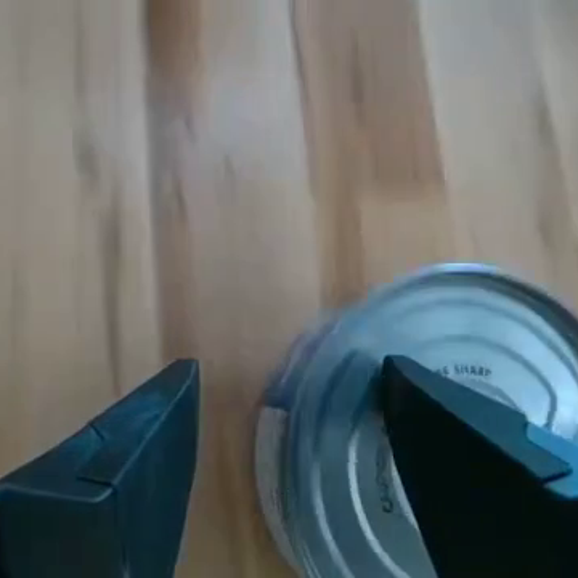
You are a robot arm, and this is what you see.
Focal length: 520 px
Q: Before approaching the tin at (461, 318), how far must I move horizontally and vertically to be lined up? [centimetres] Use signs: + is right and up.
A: (3.7, 0.8)
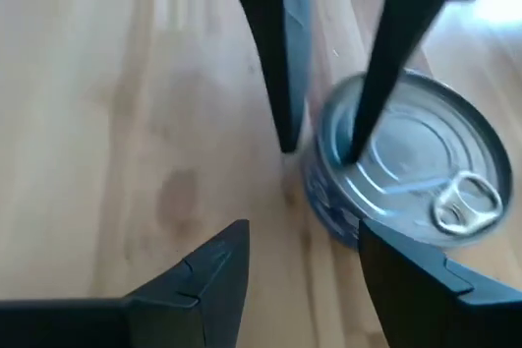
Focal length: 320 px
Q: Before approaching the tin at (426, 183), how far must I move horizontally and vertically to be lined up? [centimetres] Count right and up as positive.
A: (4.8, 0.9)
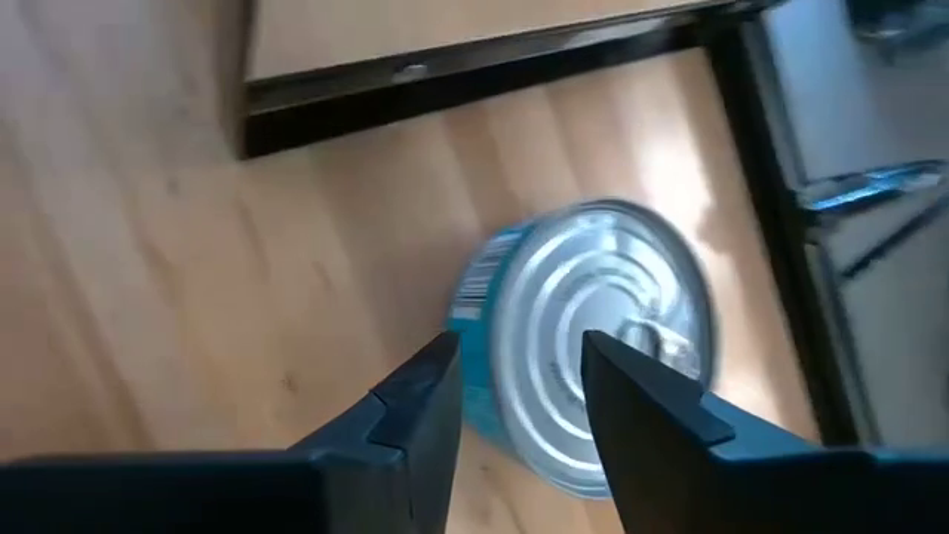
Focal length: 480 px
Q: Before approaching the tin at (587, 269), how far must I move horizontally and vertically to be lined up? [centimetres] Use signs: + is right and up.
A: (1.9, 0.7)
